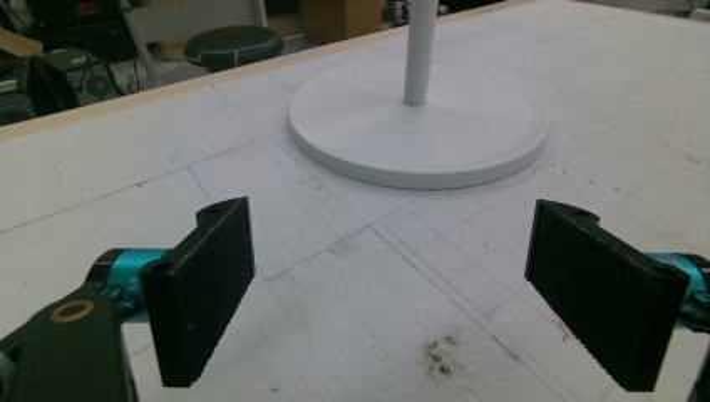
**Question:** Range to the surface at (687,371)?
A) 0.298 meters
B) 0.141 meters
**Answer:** B

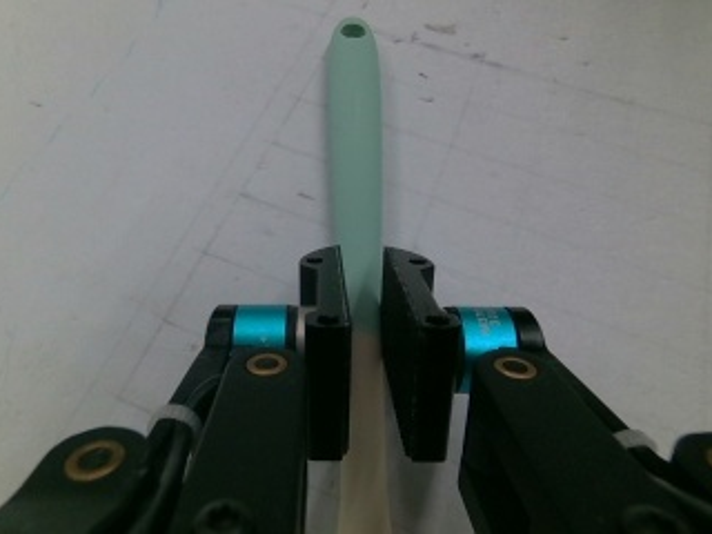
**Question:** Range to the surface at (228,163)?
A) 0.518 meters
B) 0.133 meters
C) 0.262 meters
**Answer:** B

